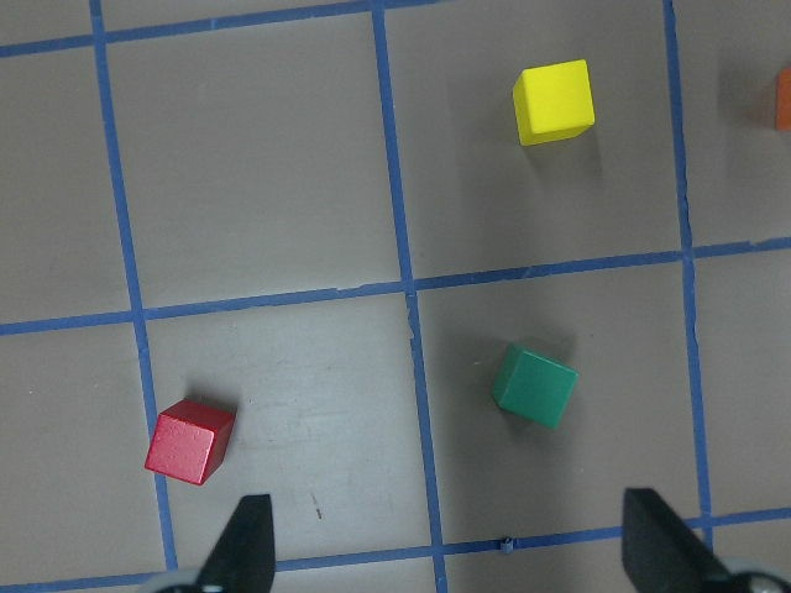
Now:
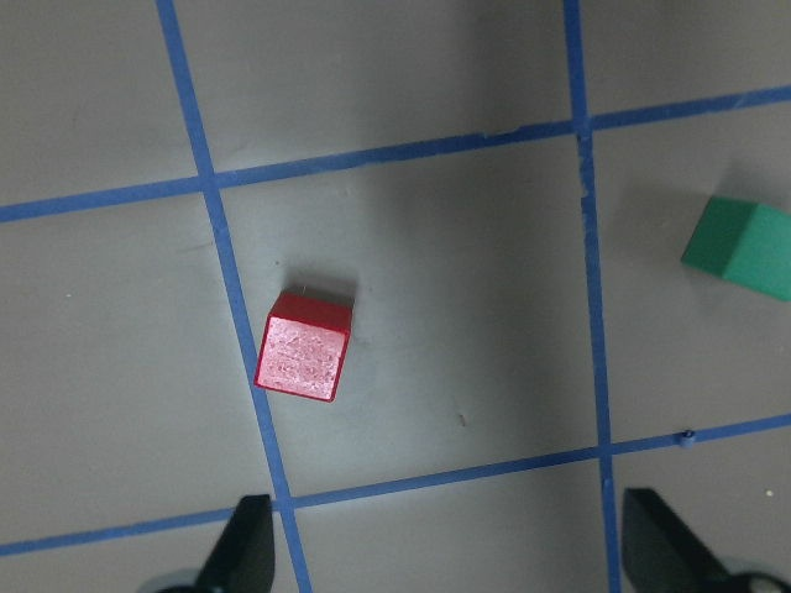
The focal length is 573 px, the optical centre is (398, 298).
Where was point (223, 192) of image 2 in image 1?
[147, 322]
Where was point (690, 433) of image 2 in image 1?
[508, 539]
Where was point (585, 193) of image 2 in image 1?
[412, 335]
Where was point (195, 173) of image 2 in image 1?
[129, 308]
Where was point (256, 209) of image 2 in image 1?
[169, 335]
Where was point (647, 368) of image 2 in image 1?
[470, 479]
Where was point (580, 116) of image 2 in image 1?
[407, 279]
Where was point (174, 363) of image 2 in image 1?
[99, 449]
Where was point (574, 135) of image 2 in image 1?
[403, 292]
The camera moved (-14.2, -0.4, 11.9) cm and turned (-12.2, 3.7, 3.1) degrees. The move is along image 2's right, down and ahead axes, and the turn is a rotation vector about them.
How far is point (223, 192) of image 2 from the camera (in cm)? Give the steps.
Match in image 1: (147, 322)
Lens distortion: small
Without the rotation = (147, 322) rotated by (12.2, -3.7, -3.1) degrees = (97, 213)
Shift in x = 97 − 223 = -126 px
Pixels from centre = 97 − 398 = -301 px
Depth = (focal length × move right − pixels from centre × move ahead) / shift = (573 × (-14.2) − (-301) × 11.9) / (-126) = (-8136.6 − (-3581.9)) / (-126) = -4554.7 / (-126) = 36.1 cm
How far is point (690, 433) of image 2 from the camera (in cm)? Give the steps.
Match in image 1: (508, 539)
Lens distortion: small
Without the rotation = (508, 539) rotated by (12.2, -3.7, -3.1) degrees = (473, 399)
Shift in x = 473 − 690 = -217 px
Pixels from centre = 473 − 398 = 75 px
Depth = (focal length × move right − pixels from centre × move ahead) / shift = (573 × (-14.2) − 75 × 11.9) / (-217) = (-8136.6 − 892.5) / (-217) = -9029.1 / (-217) = 41.6 cm
